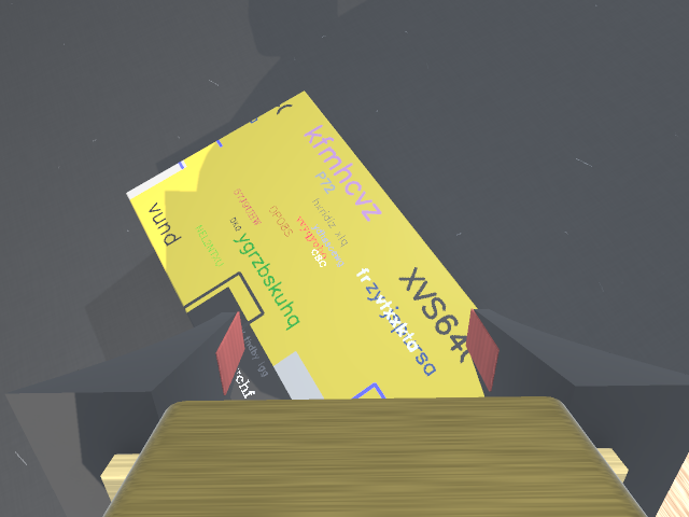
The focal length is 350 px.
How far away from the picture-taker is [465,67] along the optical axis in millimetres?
302

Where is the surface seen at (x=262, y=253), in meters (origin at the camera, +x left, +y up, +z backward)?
(0.045, 0.003, -0.194)

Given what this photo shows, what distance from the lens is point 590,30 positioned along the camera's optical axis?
0.305 m

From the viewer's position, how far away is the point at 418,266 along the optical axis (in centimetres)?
18.6

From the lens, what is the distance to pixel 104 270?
266mm

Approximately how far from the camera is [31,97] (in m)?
0.323

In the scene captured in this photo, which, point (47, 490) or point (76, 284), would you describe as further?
point (76, 284)

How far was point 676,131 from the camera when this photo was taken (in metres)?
0.270

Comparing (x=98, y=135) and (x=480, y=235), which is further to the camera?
(x=98, y=135)

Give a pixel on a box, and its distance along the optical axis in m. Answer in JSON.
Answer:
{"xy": [308, 266], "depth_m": 0.190}

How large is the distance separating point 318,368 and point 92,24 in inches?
16.14

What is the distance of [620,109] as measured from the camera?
279mm

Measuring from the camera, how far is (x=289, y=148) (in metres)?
0.213

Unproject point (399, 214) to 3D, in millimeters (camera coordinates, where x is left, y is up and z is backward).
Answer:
(-31, 24, -195)

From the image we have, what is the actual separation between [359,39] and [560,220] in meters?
0.233

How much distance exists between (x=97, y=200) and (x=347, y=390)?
25.8 centimetres

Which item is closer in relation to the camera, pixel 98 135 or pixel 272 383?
pixel 272 383

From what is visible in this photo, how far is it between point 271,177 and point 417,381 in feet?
0.454
